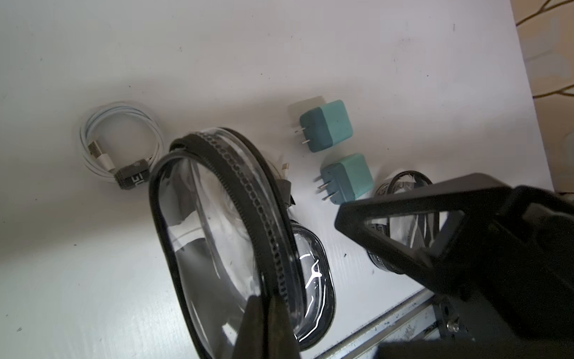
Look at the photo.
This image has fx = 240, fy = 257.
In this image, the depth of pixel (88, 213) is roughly 18 cm.
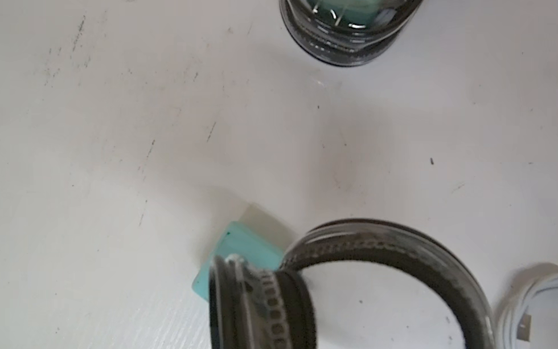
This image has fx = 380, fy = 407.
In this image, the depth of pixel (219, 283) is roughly 7 cm.
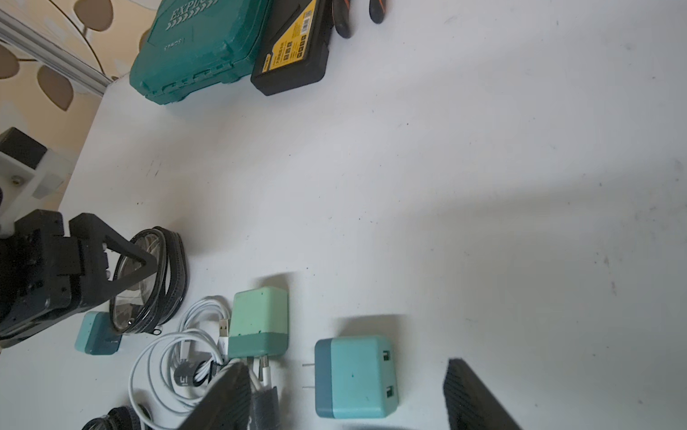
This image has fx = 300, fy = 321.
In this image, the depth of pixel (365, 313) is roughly 22 cm.
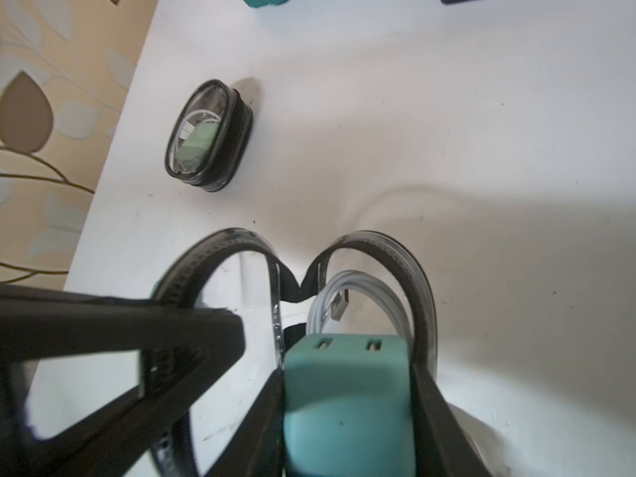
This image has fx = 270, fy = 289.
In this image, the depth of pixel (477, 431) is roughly 14 cm.
